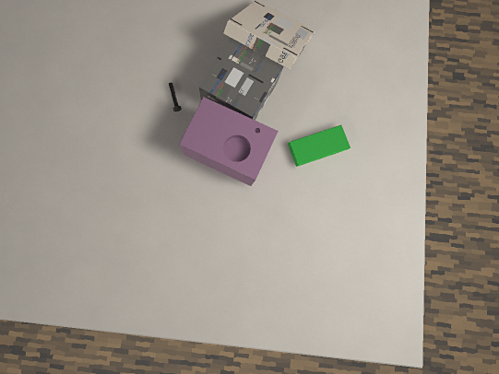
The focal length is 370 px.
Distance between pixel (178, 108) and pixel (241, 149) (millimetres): 116
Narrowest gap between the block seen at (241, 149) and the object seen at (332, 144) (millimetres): 23
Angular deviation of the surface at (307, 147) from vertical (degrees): 90
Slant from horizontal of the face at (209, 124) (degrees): 0
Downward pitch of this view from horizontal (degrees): 82
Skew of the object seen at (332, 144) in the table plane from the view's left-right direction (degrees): 19
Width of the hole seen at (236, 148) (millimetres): 33
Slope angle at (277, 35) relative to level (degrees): 38
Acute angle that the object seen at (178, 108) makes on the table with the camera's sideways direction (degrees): 74
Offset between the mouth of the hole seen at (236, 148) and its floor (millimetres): 13
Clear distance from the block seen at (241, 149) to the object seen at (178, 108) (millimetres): 32
